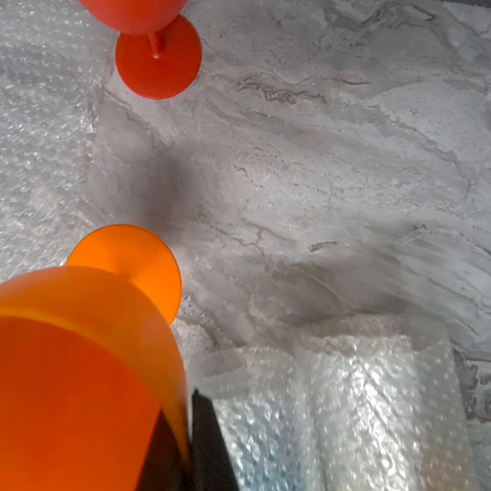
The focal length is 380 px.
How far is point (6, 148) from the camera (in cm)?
32.0
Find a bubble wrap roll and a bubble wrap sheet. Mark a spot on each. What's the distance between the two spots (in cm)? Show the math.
Bubble wrap roll: at (401, 487), depth ≈ 21.2 cm
Bubble wrap sheet: at (341, 414), depth ≈ 21.9 cm
Offset in the image plane ≈ 4.7 cm
Depth offset = 21.9 - 21.2 = 0.7 cm
Straight-line distance = √(offset in the image plane² + depth offset²) = √(4.7² + 0.7²) = 4.8 cm
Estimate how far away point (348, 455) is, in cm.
21.9
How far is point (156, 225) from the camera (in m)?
0.314
